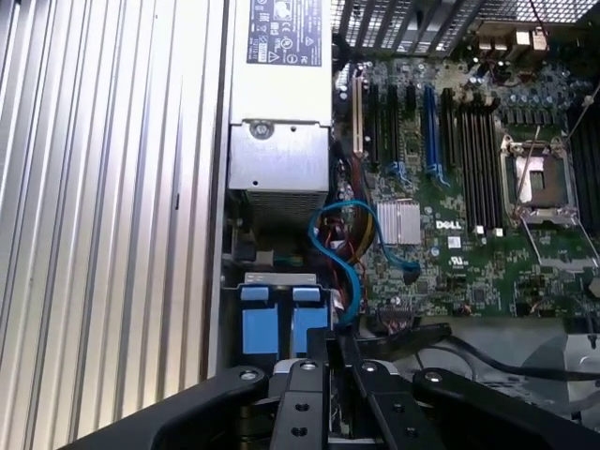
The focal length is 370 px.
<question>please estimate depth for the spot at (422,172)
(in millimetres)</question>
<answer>390 mm</answer>
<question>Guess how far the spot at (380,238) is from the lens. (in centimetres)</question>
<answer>36.6 cm</answer>
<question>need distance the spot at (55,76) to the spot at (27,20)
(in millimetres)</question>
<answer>85 mm</answer>
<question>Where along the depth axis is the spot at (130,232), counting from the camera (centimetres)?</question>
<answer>37.0 cm</answer>
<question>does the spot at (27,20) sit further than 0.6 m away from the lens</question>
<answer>No</answer>
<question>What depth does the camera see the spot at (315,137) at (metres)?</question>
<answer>0.236 m</answer>
